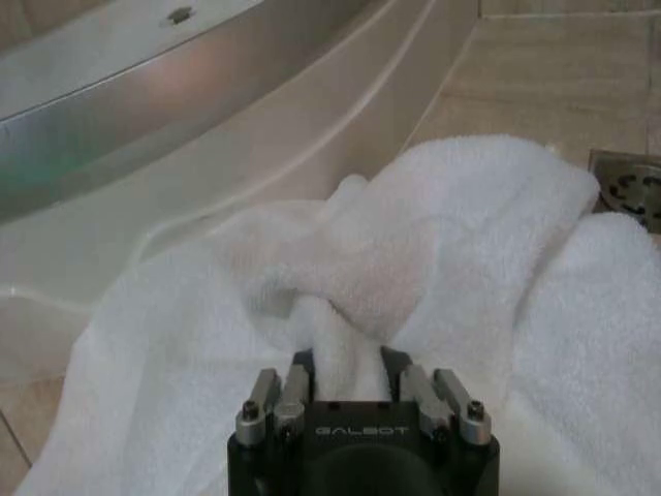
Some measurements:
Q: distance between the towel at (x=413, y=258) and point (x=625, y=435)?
12.0 cm.
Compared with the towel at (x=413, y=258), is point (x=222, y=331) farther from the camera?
Yes.
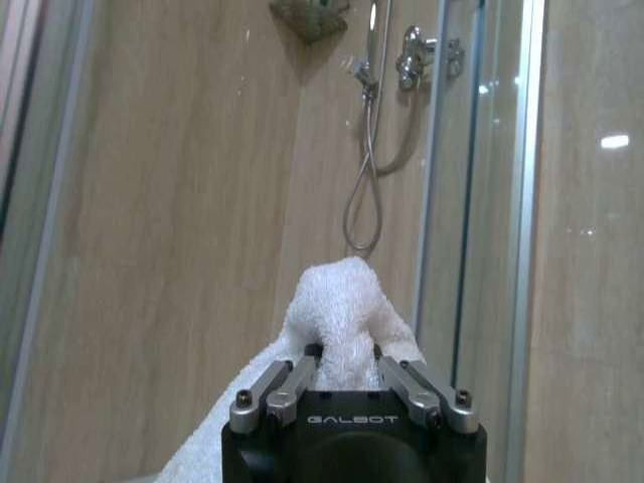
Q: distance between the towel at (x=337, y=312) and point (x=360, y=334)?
1.9 cm.
